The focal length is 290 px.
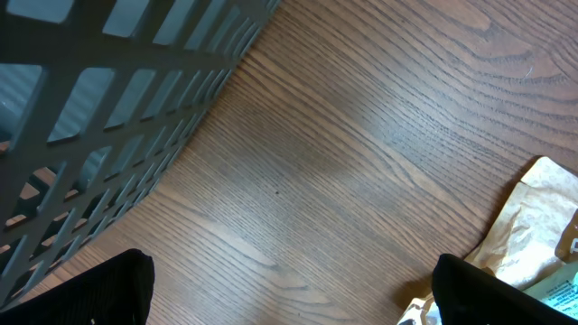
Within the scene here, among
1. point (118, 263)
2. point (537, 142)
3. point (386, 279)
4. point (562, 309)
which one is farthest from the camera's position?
point (386, 279)

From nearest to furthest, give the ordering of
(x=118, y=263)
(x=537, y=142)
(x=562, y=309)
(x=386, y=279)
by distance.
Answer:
(x=118, y=263), (x=562, y=309), (x=537, y=142), (x=386, y=279)

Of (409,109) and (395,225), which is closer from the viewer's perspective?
(409,109)

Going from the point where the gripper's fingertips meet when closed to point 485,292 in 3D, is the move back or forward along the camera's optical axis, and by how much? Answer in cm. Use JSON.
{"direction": "back", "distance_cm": 2.4}

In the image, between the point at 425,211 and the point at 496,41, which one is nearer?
the point at 496,41

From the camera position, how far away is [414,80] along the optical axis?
24.4 cm

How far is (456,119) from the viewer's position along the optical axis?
9.71 inches

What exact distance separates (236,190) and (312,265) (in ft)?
0.36

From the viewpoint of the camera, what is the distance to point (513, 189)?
25.2 cm

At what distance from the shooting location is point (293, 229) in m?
0.29

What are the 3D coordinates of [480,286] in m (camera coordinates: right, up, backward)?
(0.048, -0.031, -0.073)

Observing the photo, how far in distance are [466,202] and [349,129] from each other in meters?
0.12

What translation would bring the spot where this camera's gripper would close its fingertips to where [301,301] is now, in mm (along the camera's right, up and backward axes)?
(13, -113, -217)

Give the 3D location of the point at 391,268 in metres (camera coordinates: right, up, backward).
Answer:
(0.100, -0.104, -0.287)

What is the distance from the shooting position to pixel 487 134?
9.67 inches

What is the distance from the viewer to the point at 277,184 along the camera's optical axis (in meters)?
0.28

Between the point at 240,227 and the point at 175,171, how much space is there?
8.7 centimetres

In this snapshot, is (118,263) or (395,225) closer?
(118,263)

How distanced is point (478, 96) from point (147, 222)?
1.117 feet

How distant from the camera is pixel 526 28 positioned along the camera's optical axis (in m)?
0.22

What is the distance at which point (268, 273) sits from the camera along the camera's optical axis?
0.31 meters

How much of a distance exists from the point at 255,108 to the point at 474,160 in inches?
7.81

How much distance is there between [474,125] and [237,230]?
240mm

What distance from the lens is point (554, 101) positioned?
233 mm

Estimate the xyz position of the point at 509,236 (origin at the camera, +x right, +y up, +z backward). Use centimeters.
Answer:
(18.3, -6.2, -24.2)

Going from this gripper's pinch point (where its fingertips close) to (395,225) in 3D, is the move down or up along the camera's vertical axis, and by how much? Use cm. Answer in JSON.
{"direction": "down", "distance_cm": 2.5}

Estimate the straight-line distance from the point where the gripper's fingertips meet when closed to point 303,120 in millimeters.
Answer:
185
